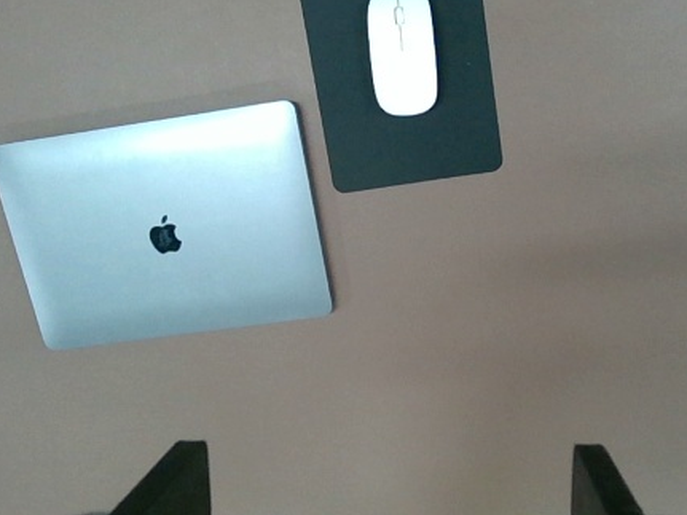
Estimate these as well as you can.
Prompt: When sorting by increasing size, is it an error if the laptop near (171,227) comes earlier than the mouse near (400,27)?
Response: yes

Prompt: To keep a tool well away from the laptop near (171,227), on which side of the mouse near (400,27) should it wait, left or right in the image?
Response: right

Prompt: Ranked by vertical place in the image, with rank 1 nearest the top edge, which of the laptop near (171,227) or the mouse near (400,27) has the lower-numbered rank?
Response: the mouse

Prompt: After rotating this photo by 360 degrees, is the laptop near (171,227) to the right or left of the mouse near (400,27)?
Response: left

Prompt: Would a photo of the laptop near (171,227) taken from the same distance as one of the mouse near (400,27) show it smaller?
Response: no

